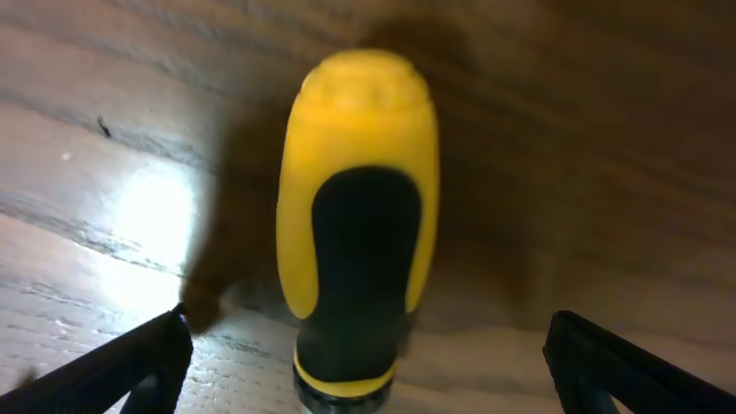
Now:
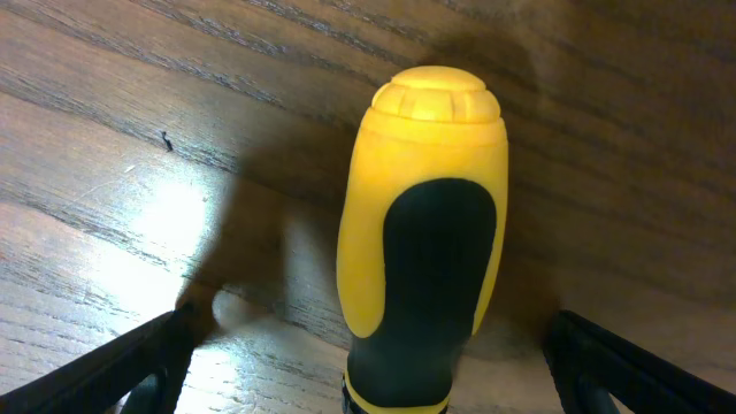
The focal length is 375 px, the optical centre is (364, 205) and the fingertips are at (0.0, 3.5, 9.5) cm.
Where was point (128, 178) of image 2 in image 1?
[65, 166]
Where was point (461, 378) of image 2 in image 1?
[413, 351]
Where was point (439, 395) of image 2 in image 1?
[381, 368]
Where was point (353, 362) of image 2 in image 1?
[299, 342]
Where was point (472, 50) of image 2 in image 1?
[408, 31]
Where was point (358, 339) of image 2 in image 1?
[300, 320]
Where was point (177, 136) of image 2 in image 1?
[114, 121]
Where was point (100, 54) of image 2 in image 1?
[22, 36]
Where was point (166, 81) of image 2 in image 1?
[95, 64]
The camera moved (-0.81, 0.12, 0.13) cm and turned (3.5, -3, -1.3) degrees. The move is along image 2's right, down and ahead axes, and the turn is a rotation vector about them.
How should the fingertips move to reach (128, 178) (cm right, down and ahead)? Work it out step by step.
In image 1: (65, 166)
Lens distortion: small
With the camera's turn undone = (65, 166) rotated by (-3.5, 3, 1.3) degrees = (98, 184)
Disparity in x = 98 − 128 = -30 px
Pixels from centre = 98 − 364 = -266 px
Depth = (focal length × move right − pixels from centre × move ahead) / disparity = (375 × (-0.81) − (-266) × 0.13) / (-30) = (-303.75 − (-34.58)) / (-30) = -269.17 / (-30) = 9.0 cm
Right of the camera = (x − centre x) × depth / focal length = (128 − 364) × 9.0 / 375 = -5.7 cm
Down from the camera = (y − centre y) × depth / focal length = (178 − 205) × 9.0 / 375 = -0.6 cm
From the fingertips = (right, down, depth) − fingertips = (-5.7, -0.6, 9.0) − (0.0, 3.5, 9.5) = (-5.7, -4.1, -0.5) cm
If I closed now, would that point be between the fingertips? no
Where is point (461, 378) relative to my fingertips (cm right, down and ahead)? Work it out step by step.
In image 1: (413, 351)
Lens distortion: small
With the camera's turn undone = (413, 351) rotated by (-3.5, 3, 1.3) degrees = (431, 381)
Disparity in x = 431 − 461 = -30 px
Pixels from centre = 431 − 364 = 67 px
Depth = (focal length × move right − pixels from centre × move ahead) / disparity = (375 × (-0.81) − 67 × 0.13) / (-30) = (-303.75 − 8.71) / (-30) = -312.46 / (-30) = 10.4 cm
Right of the camera = (x − centre x) × depth / focal length = (461 − 364) × 10.4 / 375 = 2.7 cm
Down from the camera = (y − centre y) × depth / focal length = (378 − 205) × 10.4 / 375 = 4.8 cm
From the fingertips = (right, down, depth) − fingertips = (2.7, 4.8, 10.4) − (0.0, 3.5, 9.5) = (2.7, 1.3, 0.9) cm
If I closed now, would that point be between the fingertips? maybe
